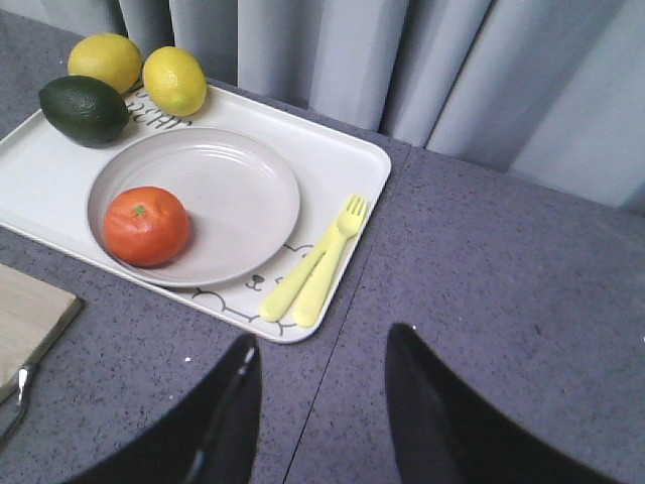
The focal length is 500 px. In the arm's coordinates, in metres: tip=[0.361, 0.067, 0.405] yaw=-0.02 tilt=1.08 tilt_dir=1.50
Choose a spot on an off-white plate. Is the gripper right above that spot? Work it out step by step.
Off-white plate: at (236, 187)
Going straight down, the gripper lands: below the picture
Offset right in the picture ≈ -0.073 m
Offset up in the picture ≈ 0.325 m
Picture right, in the arm's axes = (cos(yaw), sin(yaw)) = (cos(-0.02), sin(-0.02)) = (1.000, -0.020)
Picture up, in the arm's axes = (-sin(yaw), cos(yaw)) = (0.020, 1.000)
Move = offset right × picture right + offset up × picture up = -0.073 × (1.000, -0.020) + 0.325 × (0.020, 1.000) = (-0.066, 0.326) m
Target = tip + move = (0.361, 0.067) + (-0.066, 0.326) = (0.295, 0.393) m
Distance to move = √((-0.066)² + 0.326²) = 0.333 m
Lined up (within 0.02 m)? 0.333 ≥ 0.02, so no
